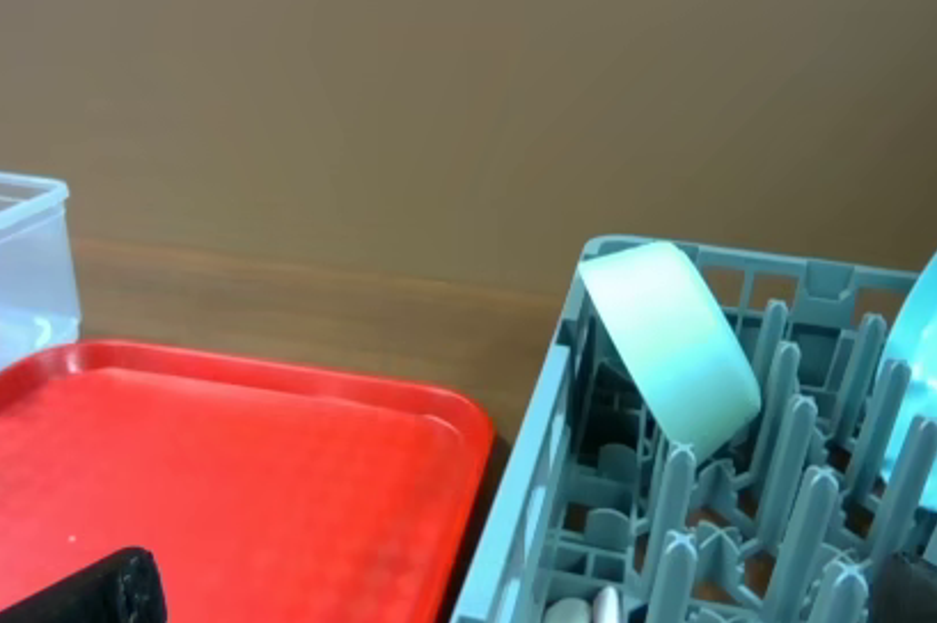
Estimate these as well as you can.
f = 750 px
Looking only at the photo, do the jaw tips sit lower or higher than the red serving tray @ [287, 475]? In the photo, the jaw tips appear lower than the red serving tray @ [287, 475].
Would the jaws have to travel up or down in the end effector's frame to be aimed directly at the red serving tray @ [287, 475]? Move down.
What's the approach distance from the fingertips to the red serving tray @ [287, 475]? 25.0 cm ahead.
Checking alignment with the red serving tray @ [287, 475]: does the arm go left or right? The red serving tray @ [287, 475]? left.
